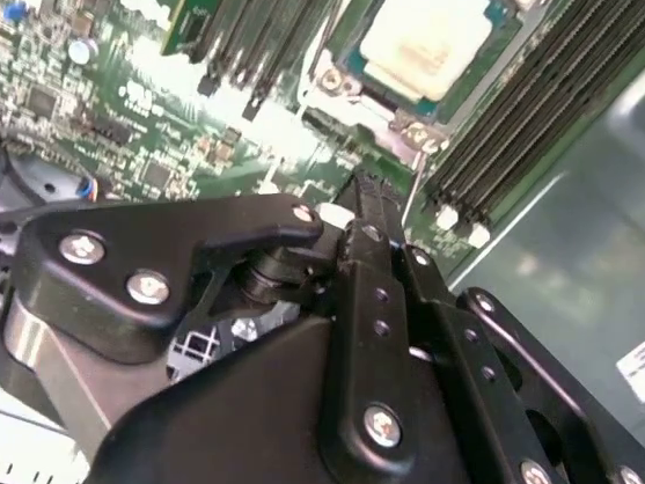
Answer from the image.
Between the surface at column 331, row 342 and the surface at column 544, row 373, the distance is 0.051 m.
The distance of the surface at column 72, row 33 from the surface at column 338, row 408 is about 0.201 m.
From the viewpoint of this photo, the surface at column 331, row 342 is 0.082 m away.
